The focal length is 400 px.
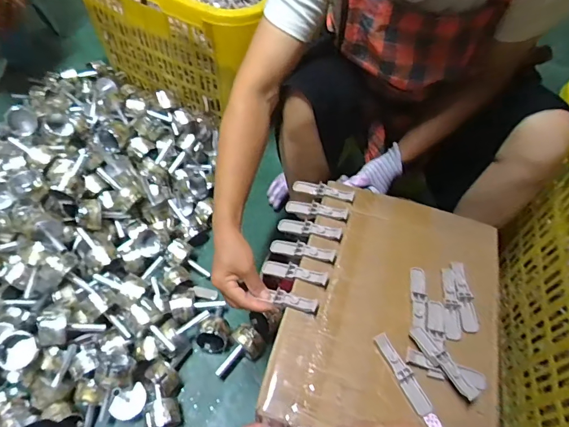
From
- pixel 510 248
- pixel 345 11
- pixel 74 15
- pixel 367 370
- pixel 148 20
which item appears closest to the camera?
pixel 367 370

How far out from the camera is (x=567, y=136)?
0.636 meters

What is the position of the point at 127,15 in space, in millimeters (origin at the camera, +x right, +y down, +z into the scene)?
(-378, -477, 958)

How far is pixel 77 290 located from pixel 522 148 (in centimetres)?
86.2

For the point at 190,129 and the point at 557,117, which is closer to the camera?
the point at 557,117

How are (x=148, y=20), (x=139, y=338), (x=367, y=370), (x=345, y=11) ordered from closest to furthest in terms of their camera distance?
1. (x=367, y=370)
2. (x=345, y=11)
3. (x=139, y=338)
4. (x=148, y=20)

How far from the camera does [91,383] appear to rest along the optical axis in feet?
2.258

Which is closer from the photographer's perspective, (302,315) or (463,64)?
(302,315)

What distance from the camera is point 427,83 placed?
0.612 m

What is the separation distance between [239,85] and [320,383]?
0.418 m

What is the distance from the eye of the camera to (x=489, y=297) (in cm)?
57.1

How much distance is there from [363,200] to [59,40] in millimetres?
1267

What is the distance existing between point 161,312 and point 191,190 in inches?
11.92

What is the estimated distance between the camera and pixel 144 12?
3.014ft

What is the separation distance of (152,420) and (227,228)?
0.388 meters

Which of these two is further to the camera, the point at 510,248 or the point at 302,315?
the point at 510,248

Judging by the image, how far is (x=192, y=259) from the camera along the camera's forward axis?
2.898 feet

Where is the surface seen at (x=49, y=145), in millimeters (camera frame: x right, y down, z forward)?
(-524, -151, 879)

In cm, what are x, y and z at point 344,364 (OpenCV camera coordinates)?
(7.5, 19.0, 50.7)

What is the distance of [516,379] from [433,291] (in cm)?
35.5

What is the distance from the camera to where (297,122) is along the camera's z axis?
657 millimetres

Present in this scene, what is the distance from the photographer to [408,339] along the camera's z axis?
0.516m

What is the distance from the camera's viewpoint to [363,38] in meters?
0.607
